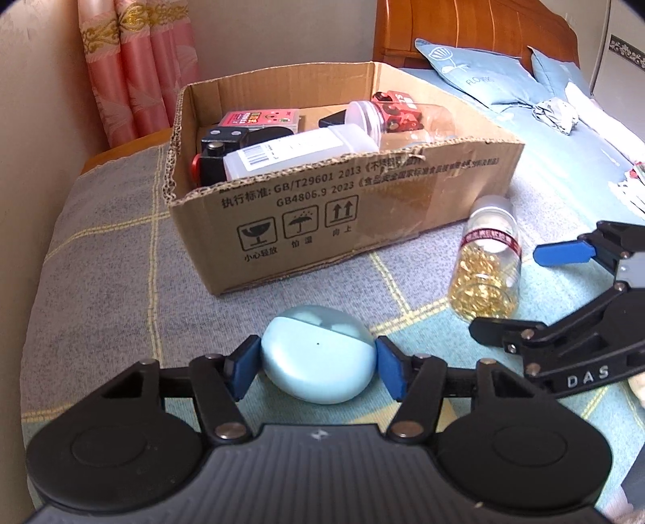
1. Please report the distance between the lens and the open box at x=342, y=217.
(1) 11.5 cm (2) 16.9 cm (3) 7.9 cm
2
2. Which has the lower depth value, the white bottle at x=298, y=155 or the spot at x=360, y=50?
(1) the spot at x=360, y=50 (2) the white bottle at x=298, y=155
2
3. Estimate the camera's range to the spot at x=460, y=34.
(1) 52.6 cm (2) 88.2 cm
2
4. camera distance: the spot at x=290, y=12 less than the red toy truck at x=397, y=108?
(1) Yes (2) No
2
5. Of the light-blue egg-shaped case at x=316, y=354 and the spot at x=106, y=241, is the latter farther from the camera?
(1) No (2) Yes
2
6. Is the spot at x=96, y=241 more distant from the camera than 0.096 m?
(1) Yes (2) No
1
